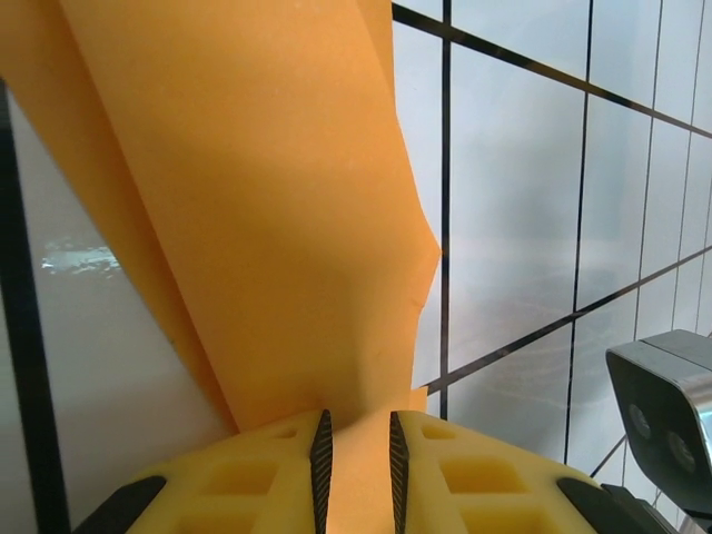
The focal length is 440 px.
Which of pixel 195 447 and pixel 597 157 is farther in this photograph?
pixel 597 157

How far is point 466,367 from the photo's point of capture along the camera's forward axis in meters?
0.143

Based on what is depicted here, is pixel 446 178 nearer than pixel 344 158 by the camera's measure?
No

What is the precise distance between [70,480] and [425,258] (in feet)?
0.290

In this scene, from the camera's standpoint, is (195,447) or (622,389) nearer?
(195,447)

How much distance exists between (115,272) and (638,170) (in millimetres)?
270

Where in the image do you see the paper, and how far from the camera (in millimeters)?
[279, 223], 84 millimeters

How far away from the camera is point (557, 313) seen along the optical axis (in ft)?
0.617

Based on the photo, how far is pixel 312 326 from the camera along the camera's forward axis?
9.3 centimetres

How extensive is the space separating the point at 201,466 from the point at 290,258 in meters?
0.040

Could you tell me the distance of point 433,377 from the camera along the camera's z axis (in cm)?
13.1

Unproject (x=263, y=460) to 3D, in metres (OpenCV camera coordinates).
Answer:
(-0.015, 0.031, 0.070)

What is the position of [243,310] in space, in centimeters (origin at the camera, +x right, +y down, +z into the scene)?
(-2.1, 0.8, 8.3)

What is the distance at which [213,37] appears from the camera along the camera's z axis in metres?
0.071

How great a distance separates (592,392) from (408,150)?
0.616 feet

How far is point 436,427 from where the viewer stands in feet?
0.266

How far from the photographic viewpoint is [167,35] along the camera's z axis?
0.067 meters

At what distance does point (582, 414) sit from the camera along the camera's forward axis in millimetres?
223
